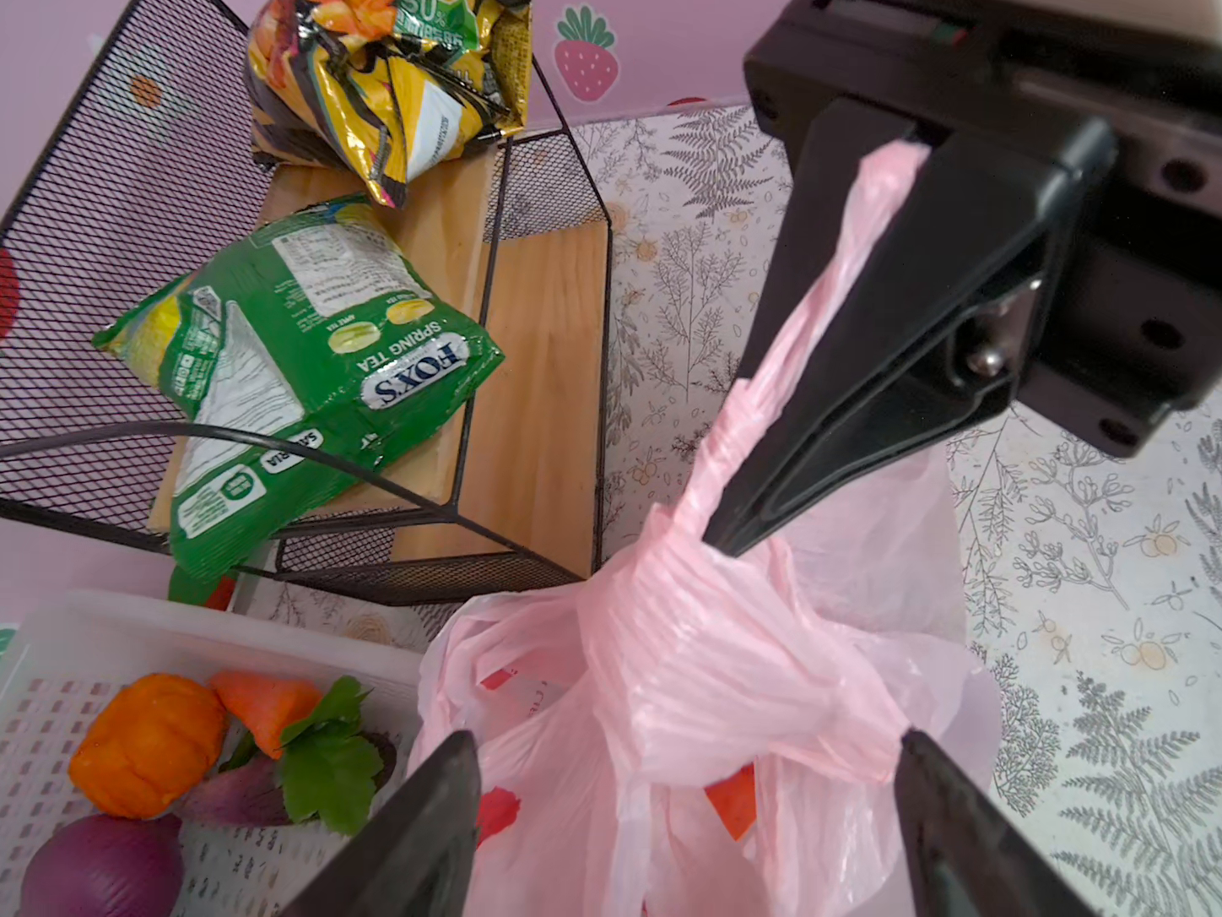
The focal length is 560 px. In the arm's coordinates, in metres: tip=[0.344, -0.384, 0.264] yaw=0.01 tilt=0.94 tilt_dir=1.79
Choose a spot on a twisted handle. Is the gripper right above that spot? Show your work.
Twisted handle: pixel (816, 299)
Where the gripper would land: (684, 763)
Offset right in the picture ≈ 0.030 m
Offset up in the picture ≈ 0.067 m
Picture right, in the arm's axes = (cos(yaw), sin(yaw)) = (cos(0.01), sin(0.01)) = (1.000, 0.010)
Picture up, in the arm's axes = (-sin(yaw), cos(yaw)) = (-0.010, 1.000)
Move = offset right × picture right + offset up × picture up = 0.030 × (1.000, 0.010) + 0.067 × (-0.010, 1.000) = (0.029, 0.067) m
Goal = tip + move = (0.344, -0.384) + (0.029, 0.067) = (0.373, -0.317) m
Distance to move = √(0.029² + 0.067²) = 0.073 m
Lined up (within 0.02 m)? 0.073 ≥ 0.02, so no
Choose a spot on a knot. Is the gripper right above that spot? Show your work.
Knot: pixel (694, 605)
Where the gripper would land: (684, 763)
Offset right in the picture ≈ 0.005 m
Offset up in the picture ≈ 0.021 m
Picture right, in the arm's axes = (cos(yaw), sin(yaw)) = (cos(0.01), sin(0.01)) = (1.000, 0.010)
Picture up, in the arm's axes = (-sin(yaw), cos(yaw)) = (-0.010, 1.000)
Move = offset right × picture right + offset up × picture up = 0.005 × (1.000, 0.010) + 0.021 × (-0.010, 1.000) = (0.005, 0.021) m
Goal = tip + move = (0.344, -0.384) + (0.005, 0.021) = (0.349, -0.363) m
Distance to move = √(0.005² + 0.021²) = 0.022 m
Lined up (within 0.02 m)? 0.022 ≥ 0.02, so no
